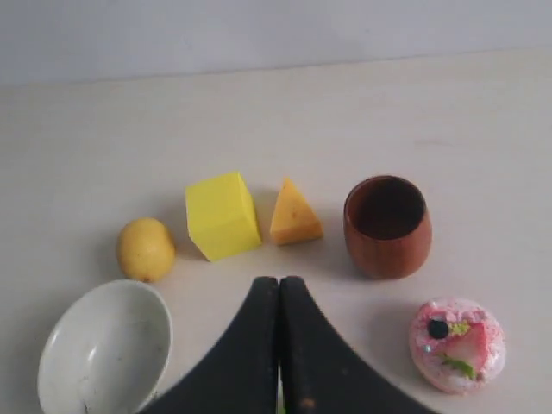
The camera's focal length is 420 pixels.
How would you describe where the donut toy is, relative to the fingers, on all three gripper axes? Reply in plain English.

0.132 meters to the right, 0.137 meters down and 0.149 meters forward to get there.

